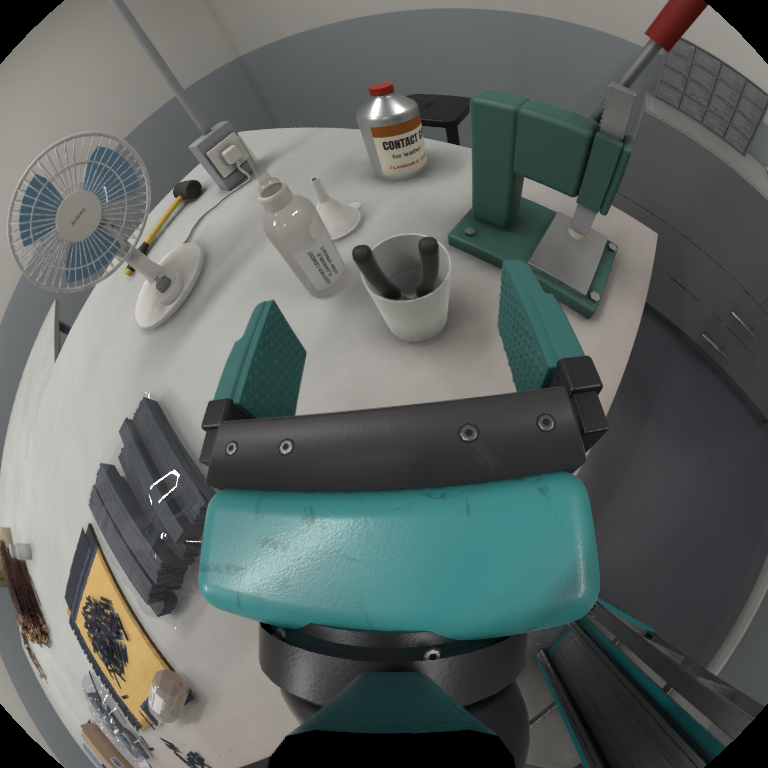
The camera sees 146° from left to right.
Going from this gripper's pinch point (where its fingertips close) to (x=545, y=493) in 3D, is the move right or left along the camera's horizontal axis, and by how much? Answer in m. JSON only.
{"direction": "right", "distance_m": 0.029}

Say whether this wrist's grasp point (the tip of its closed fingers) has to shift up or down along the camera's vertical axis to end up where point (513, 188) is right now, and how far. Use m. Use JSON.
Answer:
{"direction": "up", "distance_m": 0.189}

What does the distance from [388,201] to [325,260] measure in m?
0.195

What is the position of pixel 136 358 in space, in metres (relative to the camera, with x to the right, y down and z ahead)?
(-0.492, -0.051, 0.456)

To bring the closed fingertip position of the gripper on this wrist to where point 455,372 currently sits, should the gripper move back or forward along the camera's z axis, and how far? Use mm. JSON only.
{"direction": "forward", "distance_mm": 191}

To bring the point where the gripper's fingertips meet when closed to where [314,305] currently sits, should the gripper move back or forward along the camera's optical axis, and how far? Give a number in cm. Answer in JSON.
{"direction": "forward", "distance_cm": 25.8}

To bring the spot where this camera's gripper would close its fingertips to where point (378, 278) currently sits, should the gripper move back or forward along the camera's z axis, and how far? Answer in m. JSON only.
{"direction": "forward", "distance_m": 0.090}

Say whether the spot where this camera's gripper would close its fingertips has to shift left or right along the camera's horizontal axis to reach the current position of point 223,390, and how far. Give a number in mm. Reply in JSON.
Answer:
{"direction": "left", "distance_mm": 59}

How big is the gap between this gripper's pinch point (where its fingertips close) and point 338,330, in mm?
247

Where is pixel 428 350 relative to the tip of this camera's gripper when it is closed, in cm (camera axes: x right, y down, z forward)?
(4.7, -0.5, 20.5)

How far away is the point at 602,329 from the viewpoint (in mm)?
294

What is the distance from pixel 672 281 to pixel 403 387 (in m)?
1.225

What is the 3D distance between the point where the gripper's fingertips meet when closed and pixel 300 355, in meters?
0.049

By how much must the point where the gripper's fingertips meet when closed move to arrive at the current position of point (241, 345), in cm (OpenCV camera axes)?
(-5.8, 1.7, -2.1)

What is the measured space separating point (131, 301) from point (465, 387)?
76.0 centimetres

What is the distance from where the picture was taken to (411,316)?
0.273 metres

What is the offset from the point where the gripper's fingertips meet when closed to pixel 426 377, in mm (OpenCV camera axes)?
(43, 25, 196)

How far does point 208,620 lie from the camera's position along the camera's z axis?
0.280m

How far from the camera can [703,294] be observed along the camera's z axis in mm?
633

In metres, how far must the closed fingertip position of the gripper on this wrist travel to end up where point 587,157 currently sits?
0.255
